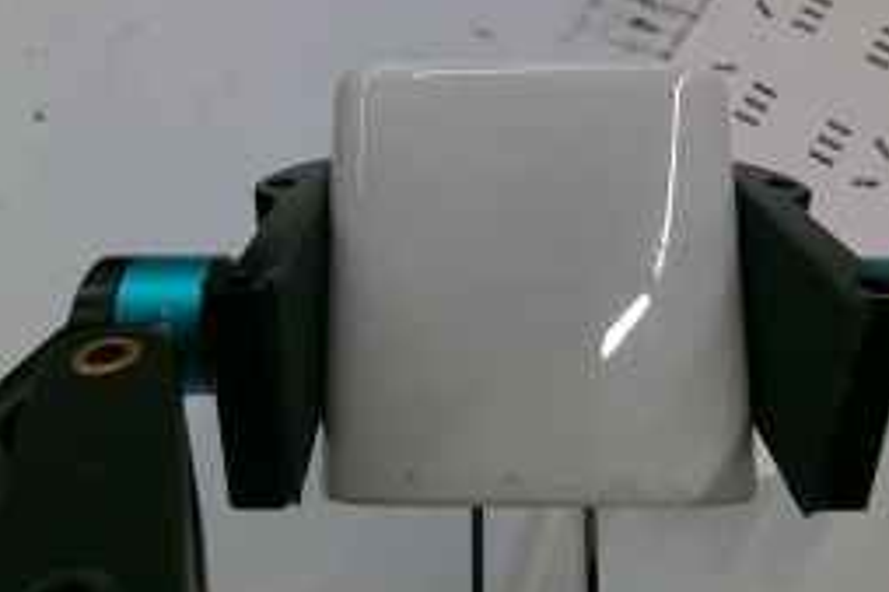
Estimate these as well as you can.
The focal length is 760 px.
Would a robot that believes the power strip at (848, 33) is further right than the white charger block at (540, 373) in this view be mistaken?
no
If the white charger block at (540, 373)'s image x-coordinate (increasing rightward) were mistakenly reported using the power strip at (848, 33)'s, would the value be too large or too small?
too large
